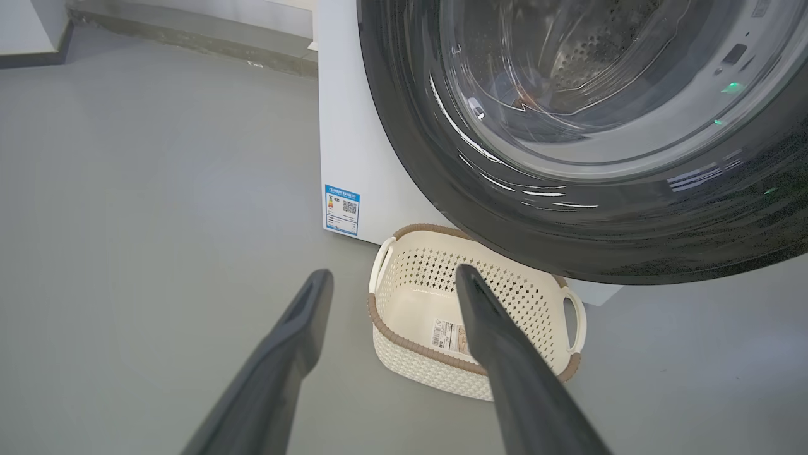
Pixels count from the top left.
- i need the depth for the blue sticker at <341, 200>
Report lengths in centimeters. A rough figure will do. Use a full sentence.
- The blue sticker at <341, 200> lies at roughly 56 cm from the camera.
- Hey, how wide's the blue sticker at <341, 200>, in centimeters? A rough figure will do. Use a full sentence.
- To fit around the blue sticker at <341, 200>, the fingers should spread 6 cm.
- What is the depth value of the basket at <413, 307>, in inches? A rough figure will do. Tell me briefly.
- The basket at <413, 307> sits 21 in from the camera.
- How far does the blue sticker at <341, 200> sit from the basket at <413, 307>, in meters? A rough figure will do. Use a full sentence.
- Taking depth into account, the basket at <413, 307> and the blue sticker at <341, 200> are 0.23 m apart.
